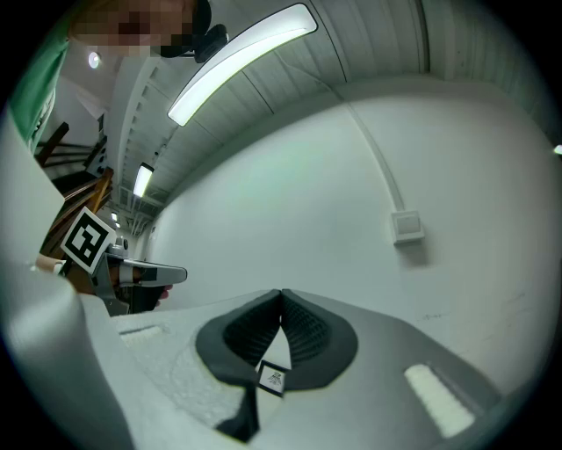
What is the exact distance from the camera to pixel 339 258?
401 mm

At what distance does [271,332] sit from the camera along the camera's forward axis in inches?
3.49

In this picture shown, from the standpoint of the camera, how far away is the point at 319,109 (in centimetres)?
73.0

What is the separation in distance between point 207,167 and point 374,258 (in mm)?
1739

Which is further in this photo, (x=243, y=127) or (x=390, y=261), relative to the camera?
(x=243, y=127)

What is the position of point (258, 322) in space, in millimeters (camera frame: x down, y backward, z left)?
(67, -77, 16)

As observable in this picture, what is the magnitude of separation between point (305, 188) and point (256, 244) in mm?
332

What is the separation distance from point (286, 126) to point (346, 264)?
0.970 m

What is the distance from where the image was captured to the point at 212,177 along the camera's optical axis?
1.167m

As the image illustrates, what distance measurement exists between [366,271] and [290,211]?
0.364m

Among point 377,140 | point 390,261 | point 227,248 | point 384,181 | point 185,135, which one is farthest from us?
point 185,135

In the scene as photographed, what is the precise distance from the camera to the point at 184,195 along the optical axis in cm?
151.9

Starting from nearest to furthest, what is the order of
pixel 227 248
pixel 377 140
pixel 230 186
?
pixel 377 140, pixel 227 248, pixel 230 186

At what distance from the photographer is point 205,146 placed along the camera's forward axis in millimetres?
1388

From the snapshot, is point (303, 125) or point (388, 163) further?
point (303, 125)

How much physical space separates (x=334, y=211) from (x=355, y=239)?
12.7 cm

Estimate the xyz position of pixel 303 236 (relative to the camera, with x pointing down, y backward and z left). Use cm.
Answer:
(4.6, -49.3, -8.1)

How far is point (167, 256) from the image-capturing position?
1227 millimetres

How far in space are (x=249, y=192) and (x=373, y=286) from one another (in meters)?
0.728

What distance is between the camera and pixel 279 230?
1.825ft

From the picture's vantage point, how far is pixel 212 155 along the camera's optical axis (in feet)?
4.797

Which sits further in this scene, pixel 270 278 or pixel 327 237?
pixel 270 278

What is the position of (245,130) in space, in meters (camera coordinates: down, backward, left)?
(-1.007, -1.215, 0.388)
